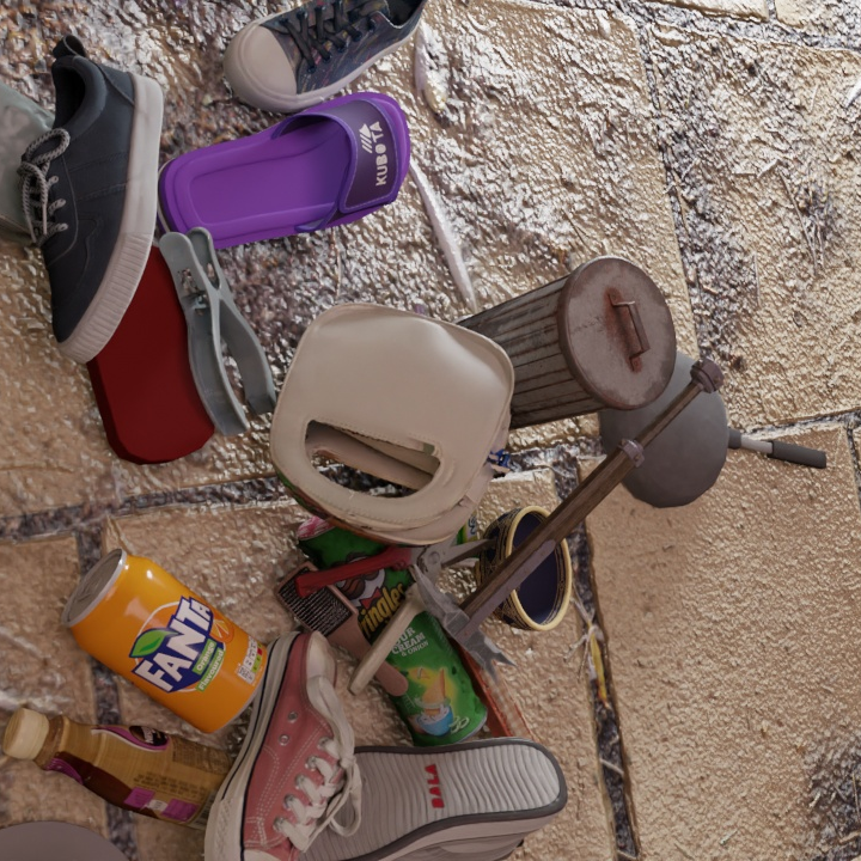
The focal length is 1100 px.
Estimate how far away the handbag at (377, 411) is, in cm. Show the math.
Edge pixels: (270, 424), (509, 424)
Actual size across the view: about 19.5 cm
Size in pixels = 509 - 270 = 239 px
Depth = focal length * actual size / size in pixels = 1100 * 19.5 / 239 = 89.7 cm
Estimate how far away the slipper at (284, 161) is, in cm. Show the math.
Edge pixels: (164, 223), (409, 134)
Actual size across the view: about 22.2 cm
Size in pixels = sqrt((409 - 164)^2 + (223 - 134)^2) = 261 px
Depth = focal length * actual size / size in pixels = 1100 * 22.2 / 261 = 93.6 cm
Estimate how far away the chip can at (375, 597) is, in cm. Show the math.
Edge pixels: (318, 518), (451, 744)
Actual size across the view: about 22.2 cm
Size in pixels = sqrt((451 - 318)^2 + (744 - 518)^2) = 262 px
Depth = focal length * actual size / size in pixels = 1100 * 22.2 / 262 = 93.2 cm
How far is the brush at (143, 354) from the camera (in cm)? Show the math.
Edge pixels: (150, 251), (203, 446)
Actual size across the view: about 15.7 cm
Size in pixels = sqrt((203 - 150)^2 + (446 - 251)^2) = 202 px
Depth = focal length * actual size / size in pixels = 1100 * 15.7 / 202 = 85.5 cm
